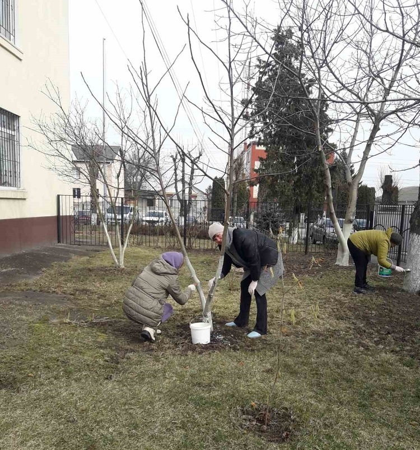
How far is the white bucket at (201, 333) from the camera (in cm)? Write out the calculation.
Edges: (200, 322), (200, 344)
True size ≈ 23.1 cm
Apparent size = 344 − 322 = 22 px
Focal length ≈ 360 px
Depth = focal length × true size / apparent size = 360 × 23.1 / 22 = 378.0 cm
